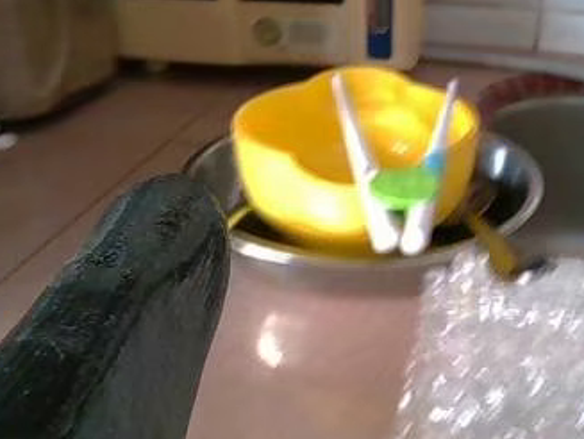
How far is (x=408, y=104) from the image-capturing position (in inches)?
14.15

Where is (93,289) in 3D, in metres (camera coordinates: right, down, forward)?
(-0.019, 0.007, 0.075)

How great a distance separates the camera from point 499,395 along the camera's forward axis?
20.0cm

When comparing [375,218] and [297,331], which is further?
[297,331]

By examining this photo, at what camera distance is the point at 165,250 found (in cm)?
8.3

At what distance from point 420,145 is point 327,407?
0.519 ft

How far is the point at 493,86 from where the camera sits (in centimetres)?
53.4

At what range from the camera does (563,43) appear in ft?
1.98

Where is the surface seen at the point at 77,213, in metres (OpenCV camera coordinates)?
(-0.101, -0.004, 0.368)

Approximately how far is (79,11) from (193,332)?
1.388 ft

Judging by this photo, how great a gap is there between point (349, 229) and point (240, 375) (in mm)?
66

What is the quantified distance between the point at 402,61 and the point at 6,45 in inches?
9.50

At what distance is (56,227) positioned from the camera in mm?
357

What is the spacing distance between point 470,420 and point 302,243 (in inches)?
4.67

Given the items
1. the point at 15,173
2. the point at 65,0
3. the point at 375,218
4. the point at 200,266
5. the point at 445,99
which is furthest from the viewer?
the point at 65,0

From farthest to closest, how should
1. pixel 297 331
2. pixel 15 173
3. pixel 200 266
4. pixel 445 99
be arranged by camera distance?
pixel 15 173
pixel 445 99
pixel 297 331
pixel 200 266

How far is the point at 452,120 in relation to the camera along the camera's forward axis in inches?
12.64

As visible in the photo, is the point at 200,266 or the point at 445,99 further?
the point at 445,99

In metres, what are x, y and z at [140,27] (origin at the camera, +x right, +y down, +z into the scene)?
(-0.102, -0.132, 0.514)

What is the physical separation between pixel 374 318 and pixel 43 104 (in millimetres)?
274

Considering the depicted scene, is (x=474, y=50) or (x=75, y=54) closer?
(x=75, y=54)

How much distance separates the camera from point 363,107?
37.2 cm

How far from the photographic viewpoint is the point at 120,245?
8.3cm
